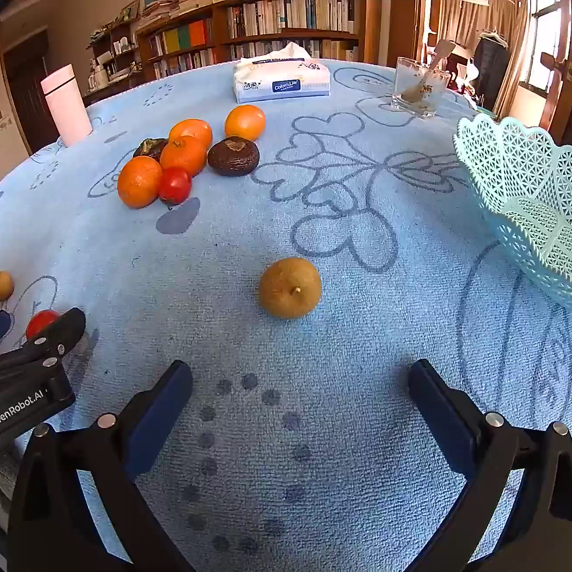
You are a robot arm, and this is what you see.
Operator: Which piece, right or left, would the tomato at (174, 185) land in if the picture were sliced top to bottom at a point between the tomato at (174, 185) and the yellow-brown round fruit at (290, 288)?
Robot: left
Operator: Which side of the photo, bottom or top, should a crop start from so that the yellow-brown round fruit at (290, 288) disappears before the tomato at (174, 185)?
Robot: bottom
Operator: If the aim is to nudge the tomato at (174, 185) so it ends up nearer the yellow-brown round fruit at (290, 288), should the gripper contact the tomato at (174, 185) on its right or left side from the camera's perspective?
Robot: left
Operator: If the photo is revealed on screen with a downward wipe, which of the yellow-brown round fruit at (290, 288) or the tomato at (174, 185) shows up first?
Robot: the tomato
